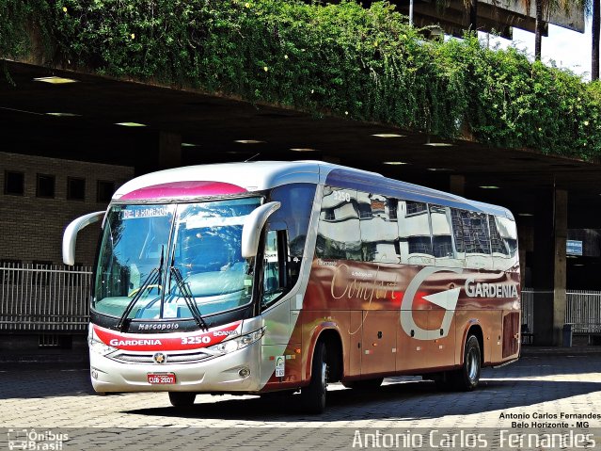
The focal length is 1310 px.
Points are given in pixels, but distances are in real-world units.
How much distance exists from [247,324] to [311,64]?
11.1 m

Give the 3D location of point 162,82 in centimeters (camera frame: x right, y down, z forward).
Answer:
(-253, -262, 2397)

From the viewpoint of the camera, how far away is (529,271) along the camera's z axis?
76.9 metres

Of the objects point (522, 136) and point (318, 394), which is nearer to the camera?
point (318, 394)

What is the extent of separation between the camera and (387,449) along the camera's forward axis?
44.3 feet

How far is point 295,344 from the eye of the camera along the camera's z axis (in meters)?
17.5

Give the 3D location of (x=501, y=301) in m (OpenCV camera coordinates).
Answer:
(4.07, 1.54, 26.48)

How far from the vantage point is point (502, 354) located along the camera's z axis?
26.3m

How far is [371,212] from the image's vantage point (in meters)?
20.2

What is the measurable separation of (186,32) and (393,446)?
40.0ft

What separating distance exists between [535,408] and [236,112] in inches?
431

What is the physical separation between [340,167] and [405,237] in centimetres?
267

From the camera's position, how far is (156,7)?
76.5 feet

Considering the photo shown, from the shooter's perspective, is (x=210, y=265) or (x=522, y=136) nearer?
(x=210, y=265)

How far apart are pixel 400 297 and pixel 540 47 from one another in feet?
101

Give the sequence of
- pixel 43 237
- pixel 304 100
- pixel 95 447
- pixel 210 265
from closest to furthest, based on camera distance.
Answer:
1. pixel 95 447
2. pixel 210 265
3. pixel 304 100
4. pixel 43 237

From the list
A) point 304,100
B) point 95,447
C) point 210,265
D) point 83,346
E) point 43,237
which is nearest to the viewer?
point 95,447

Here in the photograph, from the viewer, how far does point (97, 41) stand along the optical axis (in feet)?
74.1

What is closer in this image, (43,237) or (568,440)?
(568,440)

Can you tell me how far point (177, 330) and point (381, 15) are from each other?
45.3 feet

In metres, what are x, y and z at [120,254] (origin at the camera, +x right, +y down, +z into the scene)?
(-2.40, 0.39, 17.47)

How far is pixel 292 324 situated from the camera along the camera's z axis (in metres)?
17.5

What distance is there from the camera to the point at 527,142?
34.1 metres
